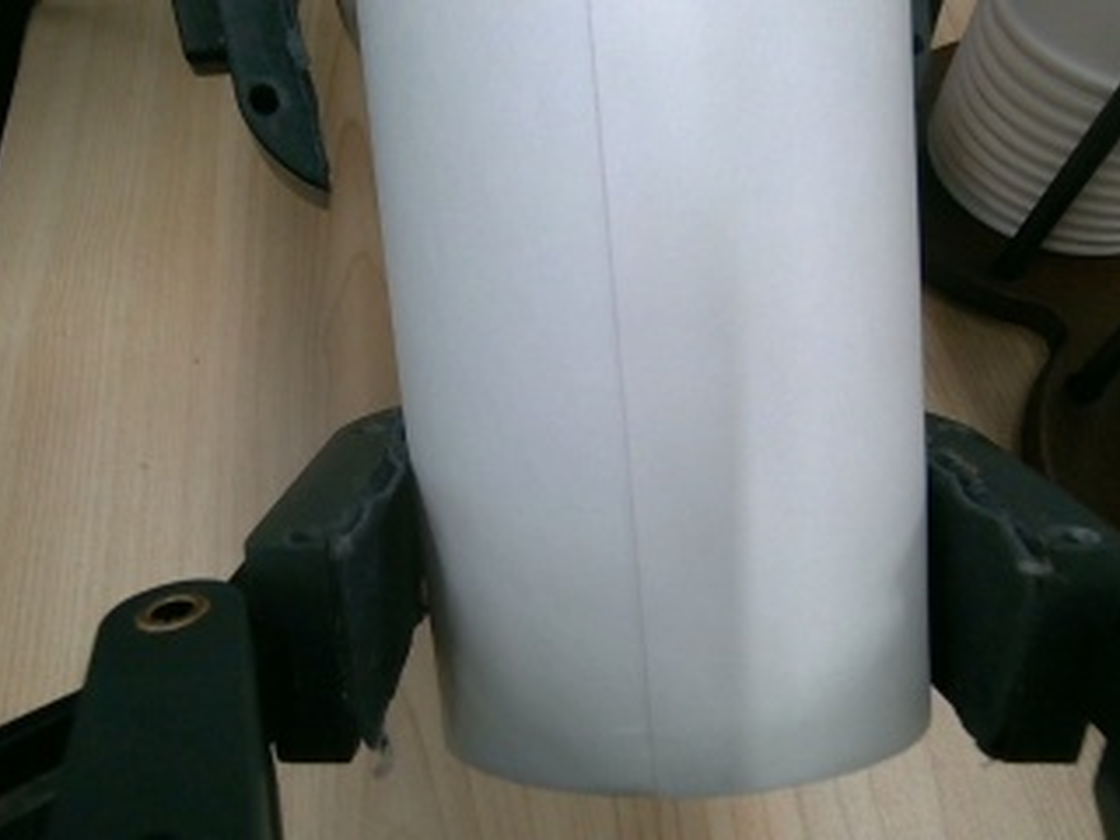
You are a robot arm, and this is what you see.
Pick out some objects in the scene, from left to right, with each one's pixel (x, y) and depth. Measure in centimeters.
black plastic part: [166, 743], 6.2 cm
black plastic part: [330, 579], 7.9 cm

